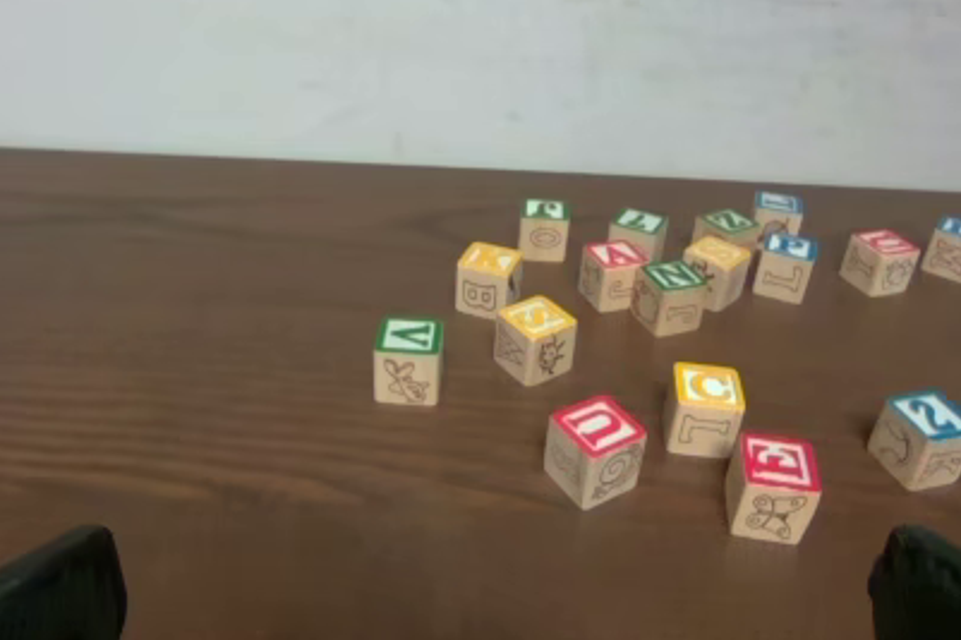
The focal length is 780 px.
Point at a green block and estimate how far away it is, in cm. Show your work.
Pixel: (408, 334)
Edge pixels: (377, 335), (442, 335)
Apparent span = 442 − 377 = 65 px
Real span ≈ 3.1 cm
Distance from the camera = focal length × real span ÷ apparent span = 780 × 3.1 ÷ 65 = 37.2 cm
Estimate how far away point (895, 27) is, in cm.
57.0
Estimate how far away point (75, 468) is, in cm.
32.8
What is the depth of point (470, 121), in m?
0.61
